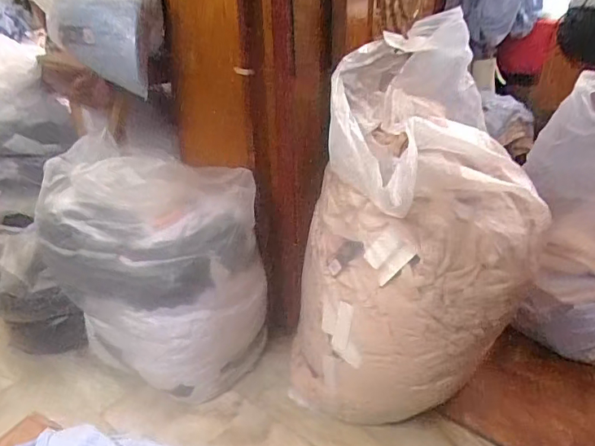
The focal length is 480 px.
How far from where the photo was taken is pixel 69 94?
1600mm

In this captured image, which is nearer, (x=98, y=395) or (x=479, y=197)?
(x=479, y=197)

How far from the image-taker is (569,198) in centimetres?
130.5

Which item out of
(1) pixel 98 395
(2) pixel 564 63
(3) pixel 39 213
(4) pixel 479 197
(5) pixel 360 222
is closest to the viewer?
(4) pixel 479 197

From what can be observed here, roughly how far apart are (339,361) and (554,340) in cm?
64.1

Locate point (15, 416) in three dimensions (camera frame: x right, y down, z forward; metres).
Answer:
(-0.764, 0.524, 1.269)

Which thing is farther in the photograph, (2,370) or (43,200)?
(2,370)

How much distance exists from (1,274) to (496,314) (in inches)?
51.63

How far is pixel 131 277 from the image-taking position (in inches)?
47.14

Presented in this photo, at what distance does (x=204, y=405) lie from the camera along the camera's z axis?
4.260ft

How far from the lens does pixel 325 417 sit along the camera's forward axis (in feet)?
4.203

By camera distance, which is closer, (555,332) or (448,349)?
(448,349)

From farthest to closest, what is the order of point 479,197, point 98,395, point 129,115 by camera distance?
1. point 129,115
2. point 98,395
3. point 479,197

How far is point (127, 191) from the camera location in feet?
3.800

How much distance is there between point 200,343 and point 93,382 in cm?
40.2

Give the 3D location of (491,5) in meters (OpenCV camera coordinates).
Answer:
(0.640, -0.722, 1.625)

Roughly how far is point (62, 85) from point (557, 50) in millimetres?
1618

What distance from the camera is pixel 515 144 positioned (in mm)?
1626

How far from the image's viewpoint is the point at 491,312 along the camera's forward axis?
1011 millimetres

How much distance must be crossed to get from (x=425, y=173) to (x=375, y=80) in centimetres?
36.5

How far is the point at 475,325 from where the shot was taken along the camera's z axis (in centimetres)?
102.0

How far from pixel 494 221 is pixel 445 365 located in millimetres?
337

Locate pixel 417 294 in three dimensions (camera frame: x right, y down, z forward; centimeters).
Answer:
(25.1, 14.9, 101.7)
